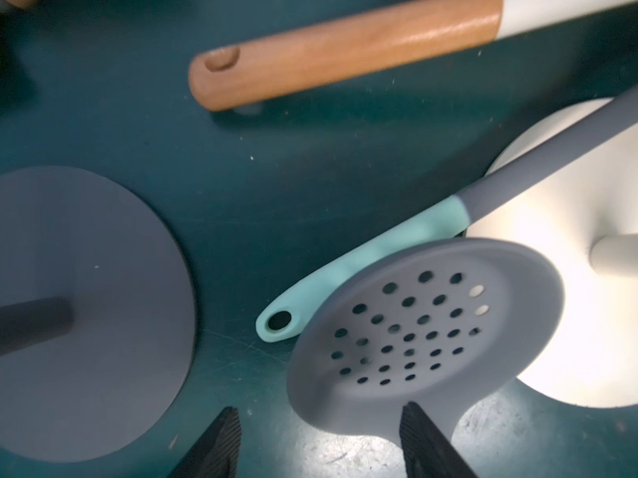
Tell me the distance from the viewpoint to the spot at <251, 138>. 14 centimeters.
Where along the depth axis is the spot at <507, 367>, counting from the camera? 12 centimeters.
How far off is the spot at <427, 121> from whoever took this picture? 14 centimeters.
